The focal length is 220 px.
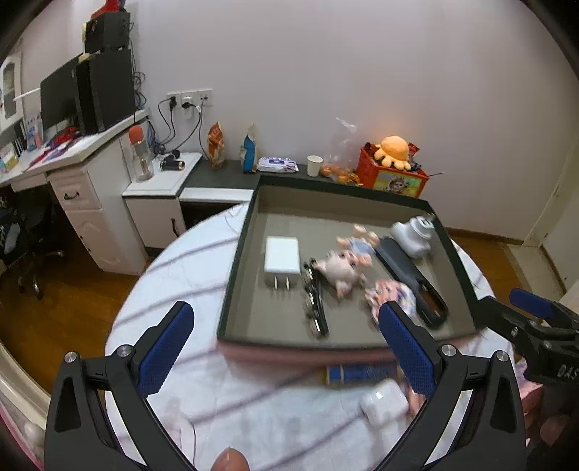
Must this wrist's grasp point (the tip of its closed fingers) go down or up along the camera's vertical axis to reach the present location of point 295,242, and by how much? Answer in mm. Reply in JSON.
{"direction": "up", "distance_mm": 30}

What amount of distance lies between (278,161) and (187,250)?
2.976ft

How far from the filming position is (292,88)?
864 millimetres

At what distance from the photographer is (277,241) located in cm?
26.5

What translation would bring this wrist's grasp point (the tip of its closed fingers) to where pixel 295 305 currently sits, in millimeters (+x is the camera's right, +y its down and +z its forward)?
(12, 38, 104)

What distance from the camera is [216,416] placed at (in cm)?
14.3

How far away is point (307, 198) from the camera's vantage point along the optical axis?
32.5 centimetres

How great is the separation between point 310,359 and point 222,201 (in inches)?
31.37

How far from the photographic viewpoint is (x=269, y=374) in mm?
181

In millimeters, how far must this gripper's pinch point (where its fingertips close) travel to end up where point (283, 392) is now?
112

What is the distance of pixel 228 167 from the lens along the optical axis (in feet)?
3.45

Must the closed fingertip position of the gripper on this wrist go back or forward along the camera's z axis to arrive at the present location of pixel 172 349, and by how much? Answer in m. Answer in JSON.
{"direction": "back", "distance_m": 0.051}

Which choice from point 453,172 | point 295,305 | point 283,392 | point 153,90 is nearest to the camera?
point 283,392

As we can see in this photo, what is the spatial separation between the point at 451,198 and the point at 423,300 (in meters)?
1.50

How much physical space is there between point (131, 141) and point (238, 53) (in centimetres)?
61.1

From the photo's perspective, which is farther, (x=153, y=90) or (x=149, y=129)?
(x=149, y=129)

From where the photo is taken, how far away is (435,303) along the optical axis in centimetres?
23.1

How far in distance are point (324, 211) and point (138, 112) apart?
109.5 cm

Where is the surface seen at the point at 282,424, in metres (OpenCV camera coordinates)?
(-0.002, 0.164, 0.146)

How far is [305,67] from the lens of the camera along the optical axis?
788mm

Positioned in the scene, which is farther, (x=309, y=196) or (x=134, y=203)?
(x=134, y=203)

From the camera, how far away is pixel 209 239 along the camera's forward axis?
29.2cm

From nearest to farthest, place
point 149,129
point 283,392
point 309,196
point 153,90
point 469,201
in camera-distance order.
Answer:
point 283,392
point 309,196
point 153,90
point 149,129
point 469,201

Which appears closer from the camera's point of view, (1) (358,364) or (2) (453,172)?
(1) (358,364)

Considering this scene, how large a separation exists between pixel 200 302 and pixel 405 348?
0.21 m

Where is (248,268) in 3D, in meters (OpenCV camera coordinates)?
(-0.042, 0.035, 0.261)

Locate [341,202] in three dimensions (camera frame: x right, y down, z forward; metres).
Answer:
(0.086, -0.055, 0.327)
